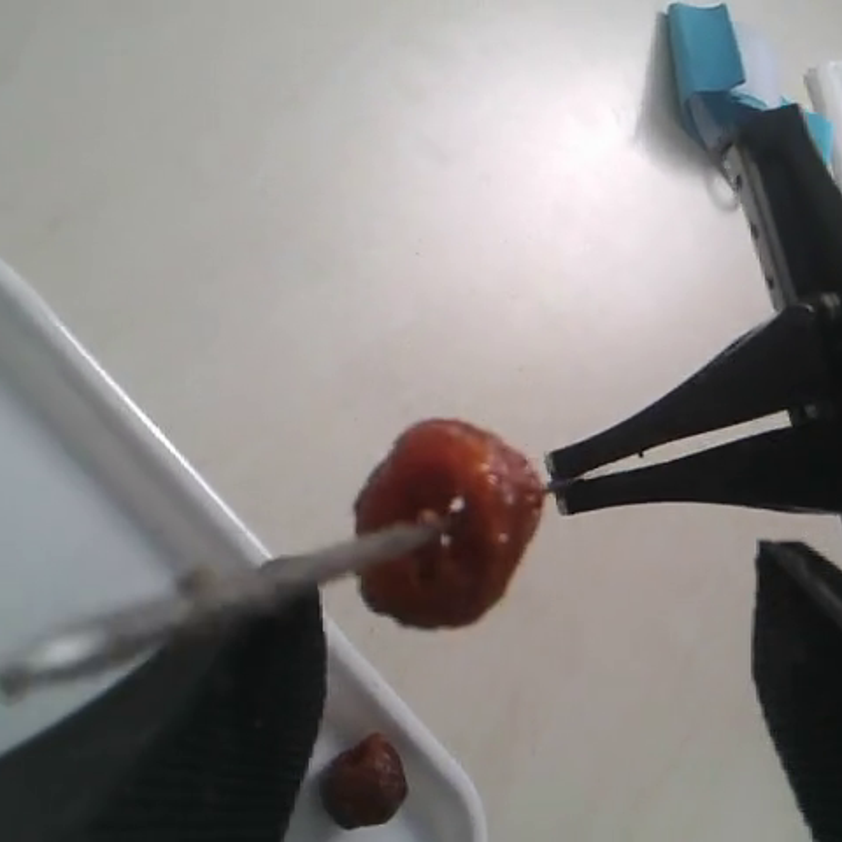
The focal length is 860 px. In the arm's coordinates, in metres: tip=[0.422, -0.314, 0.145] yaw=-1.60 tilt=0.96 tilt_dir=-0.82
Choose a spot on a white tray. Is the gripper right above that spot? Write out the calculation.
White tray: pixel (90, 509)
Going straight down, the gripper lands at: (477, 611)
Gap right in the image ≈ -0.005 m
Gap up in the image ≈ 0.026 m
Image right, in the arm's axes = (cos(yaw), sin(yaw)) = (cos(-1.60), sin(-1.60)) = (-0.029, -1.000)
Image up, in the arm's axes = (-sin(yaw), cos(yaw)) = (1.000, -0.029)
Move = gap right * image right + gap up * image up = -0.005 * (-0.029, -1.000) + 0.026 * (1.000, -0.029) = (0.026, 0.004) m
New position = tip + move = (0.422, -0.314) + (0.026, 0.004) = (0.448, -0.310) m
Distance to move = sqrt(0.026^2 + 0.004^2) = 0.026 m
Lined up (within 0.02 m)? 0.026 >= 0.02, so no
